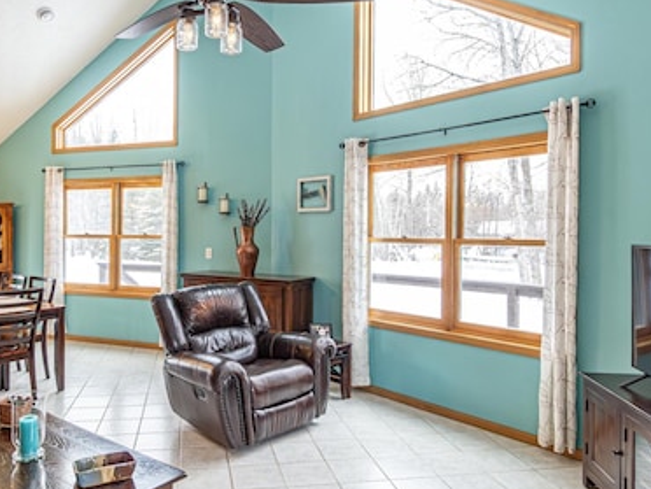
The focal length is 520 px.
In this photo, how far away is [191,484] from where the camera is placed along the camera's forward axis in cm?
294

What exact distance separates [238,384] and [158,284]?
3.16 metres

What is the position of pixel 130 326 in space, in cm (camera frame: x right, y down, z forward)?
(-239, 100, 616)

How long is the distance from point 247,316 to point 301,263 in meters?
1.15

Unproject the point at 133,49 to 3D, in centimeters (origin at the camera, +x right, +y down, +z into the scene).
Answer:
(-233, -236, 613)

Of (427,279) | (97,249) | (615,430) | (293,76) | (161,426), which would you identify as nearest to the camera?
(615,430)

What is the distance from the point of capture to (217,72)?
574 centimetres

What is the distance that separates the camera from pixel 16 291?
410 cm

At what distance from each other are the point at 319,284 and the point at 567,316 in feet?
7.50

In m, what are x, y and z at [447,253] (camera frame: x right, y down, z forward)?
(0.94, 0.07, 4.29)

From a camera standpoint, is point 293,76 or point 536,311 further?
point 293,76

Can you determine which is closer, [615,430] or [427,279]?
[615,430]

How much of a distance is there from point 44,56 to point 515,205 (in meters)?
5.28

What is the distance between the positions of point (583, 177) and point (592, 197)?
133mm

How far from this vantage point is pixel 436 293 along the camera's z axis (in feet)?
14.4

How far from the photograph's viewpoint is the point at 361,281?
4.68m

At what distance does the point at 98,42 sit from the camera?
6.03 metres

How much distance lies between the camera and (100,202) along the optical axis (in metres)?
6.34

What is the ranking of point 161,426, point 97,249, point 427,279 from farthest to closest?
point 97,249, point 427,279, point 161,426

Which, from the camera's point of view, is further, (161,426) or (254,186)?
(254,186)

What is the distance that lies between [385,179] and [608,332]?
82.5 inches

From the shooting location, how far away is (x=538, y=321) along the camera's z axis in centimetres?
385

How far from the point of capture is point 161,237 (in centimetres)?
595
